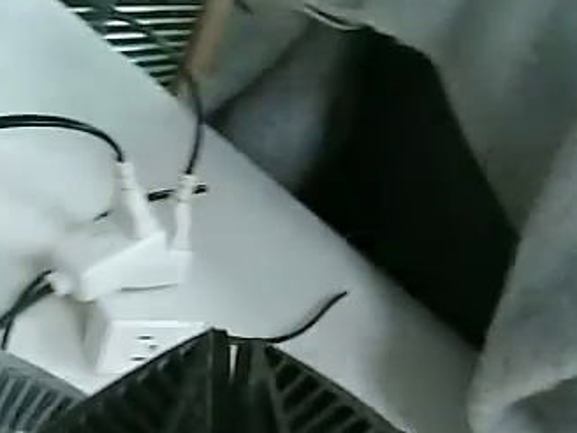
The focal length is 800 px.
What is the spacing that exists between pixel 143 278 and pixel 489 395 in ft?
0.585

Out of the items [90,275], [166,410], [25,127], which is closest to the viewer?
[166,410]

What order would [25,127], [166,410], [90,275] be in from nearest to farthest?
[166,410] < [90,275] < [25,127]

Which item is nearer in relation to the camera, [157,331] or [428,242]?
[157,331]

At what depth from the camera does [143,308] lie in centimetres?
42.1

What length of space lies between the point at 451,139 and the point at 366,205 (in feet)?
0.295

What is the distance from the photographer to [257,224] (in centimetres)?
53.9

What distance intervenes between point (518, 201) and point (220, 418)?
0.366m

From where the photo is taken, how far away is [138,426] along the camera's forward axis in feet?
0.339

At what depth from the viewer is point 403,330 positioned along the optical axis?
20.17 inches

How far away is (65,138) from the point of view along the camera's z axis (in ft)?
1.737

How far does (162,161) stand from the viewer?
55.6cm

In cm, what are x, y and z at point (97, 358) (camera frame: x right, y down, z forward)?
(-8.8, 6.5, 36.5)

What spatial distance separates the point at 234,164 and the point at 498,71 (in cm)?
22.0

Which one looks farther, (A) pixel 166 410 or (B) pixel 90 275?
(B) pixel 90 275

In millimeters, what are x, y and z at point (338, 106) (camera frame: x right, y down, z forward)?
(35, -76, 557)

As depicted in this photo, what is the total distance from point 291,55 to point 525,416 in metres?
0.279

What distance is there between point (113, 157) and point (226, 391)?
426mm

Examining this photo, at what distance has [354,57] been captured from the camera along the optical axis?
0.537 metres

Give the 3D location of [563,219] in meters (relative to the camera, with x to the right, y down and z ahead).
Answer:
(0.131, 0.001, 0.390)

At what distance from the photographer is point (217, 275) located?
47.3 centimetres

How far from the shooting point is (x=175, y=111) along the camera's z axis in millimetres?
628

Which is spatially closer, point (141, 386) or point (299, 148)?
point (141, 386)
